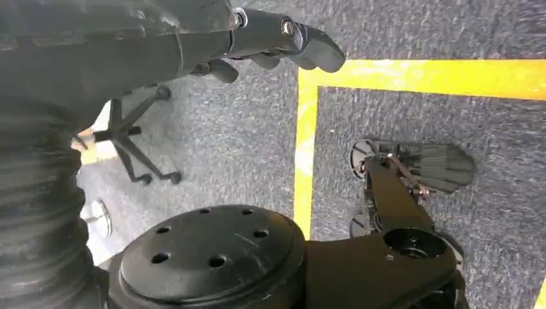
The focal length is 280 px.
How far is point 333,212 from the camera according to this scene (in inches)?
29.19

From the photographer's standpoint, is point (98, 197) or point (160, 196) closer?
point (160, 196)

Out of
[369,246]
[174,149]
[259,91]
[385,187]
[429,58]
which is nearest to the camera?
[369,246]

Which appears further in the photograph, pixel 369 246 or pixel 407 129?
pixel 407 129

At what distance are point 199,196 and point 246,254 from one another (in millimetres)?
1063

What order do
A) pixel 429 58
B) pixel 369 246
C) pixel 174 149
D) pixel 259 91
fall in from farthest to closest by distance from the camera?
pixel 174 149, pixel 259 91, pixel 429 58, pixel 369 246

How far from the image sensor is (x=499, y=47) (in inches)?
18.51

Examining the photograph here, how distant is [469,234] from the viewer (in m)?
0.54

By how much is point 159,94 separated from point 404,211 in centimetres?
113.4

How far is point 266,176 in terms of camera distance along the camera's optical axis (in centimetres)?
88.8

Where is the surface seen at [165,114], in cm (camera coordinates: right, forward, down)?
(-49.1, 127.6, -18.4)

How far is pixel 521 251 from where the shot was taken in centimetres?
48.7

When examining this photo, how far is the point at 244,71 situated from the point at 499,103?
2.152 feet

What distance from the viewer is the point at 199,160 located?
3.699 ft

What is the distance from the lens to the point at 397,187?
384 mm

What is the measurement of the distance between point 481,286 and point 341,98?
1.577 ft

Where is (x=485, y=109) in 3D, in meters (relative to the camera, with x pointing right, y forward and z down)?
(0.380, 0.493, -0.081)

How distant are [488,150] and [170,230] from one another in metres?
0.56

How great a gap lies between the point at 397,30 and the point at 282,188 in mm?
506

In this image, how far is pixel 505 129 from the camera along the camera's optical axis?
0.48 m

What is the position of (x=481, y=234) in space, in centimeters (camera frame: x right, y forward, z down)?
(39.6, 52.3, 15.1)

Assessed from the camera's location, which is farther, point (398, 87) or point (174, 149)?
point (174, 149)

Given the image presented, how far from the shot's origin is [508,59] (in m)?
0.46
